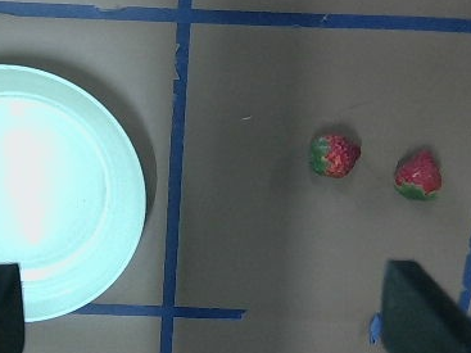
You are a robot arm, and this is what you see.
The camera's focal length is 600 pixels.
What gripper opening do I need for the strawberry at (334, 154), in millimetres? 34 mm.
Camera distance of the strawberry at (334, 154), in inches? 16.7 in.
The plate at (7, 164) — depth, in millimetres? 449 mm.
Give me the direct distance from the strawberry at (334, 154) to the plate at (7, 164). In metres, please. 0.238 m.
